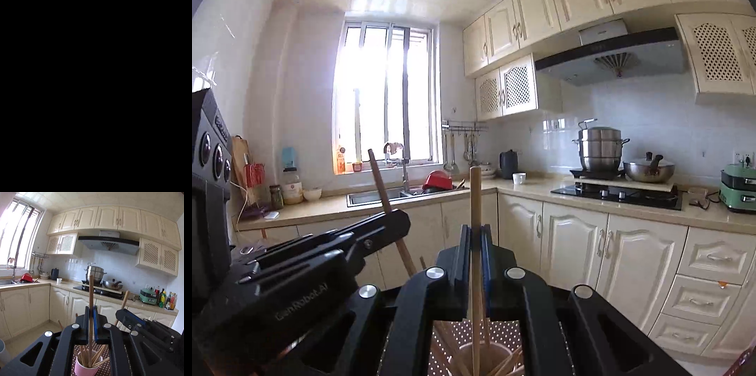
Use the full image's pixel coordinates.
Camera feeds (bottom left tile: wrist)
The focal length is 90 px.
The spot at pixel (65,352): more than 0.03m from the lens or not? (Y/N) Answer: Y
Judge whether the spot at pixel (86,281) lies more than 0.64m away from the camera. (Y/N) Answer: Y
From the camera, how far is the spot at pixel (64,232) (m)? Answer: 1.40m
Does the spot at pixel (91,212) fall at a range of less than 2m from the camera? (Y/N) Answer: Y
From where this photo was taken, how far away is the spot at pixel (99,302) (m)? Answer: 1.08m
